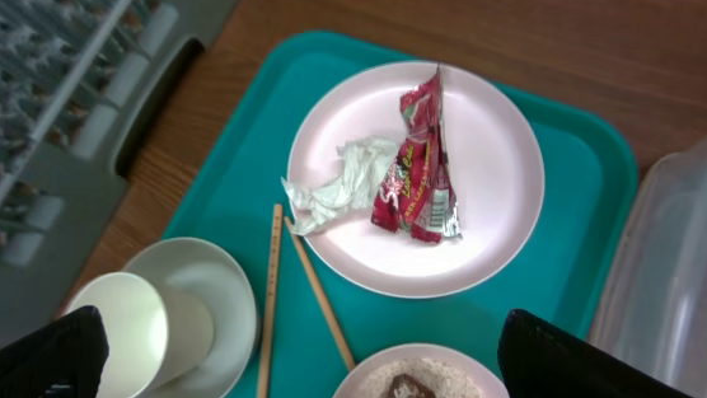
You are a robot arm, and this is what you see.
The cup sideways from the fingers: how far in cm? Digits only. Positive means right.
-9

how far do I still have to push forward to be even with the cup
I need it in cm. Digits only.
12

